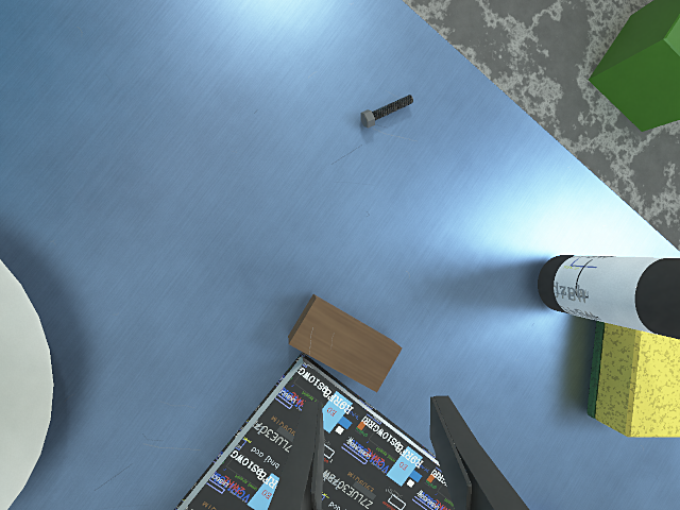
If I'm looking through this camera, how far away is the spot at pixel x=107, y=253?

Approx. 0.196 m

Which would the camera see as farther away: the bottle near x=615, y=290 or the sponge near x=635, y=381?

The sponge

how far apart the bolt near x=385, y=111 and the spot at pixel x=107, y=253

Approx. 0.190 m

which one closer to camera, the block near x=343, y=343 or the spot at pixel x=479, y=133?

The block near x=343, y=343

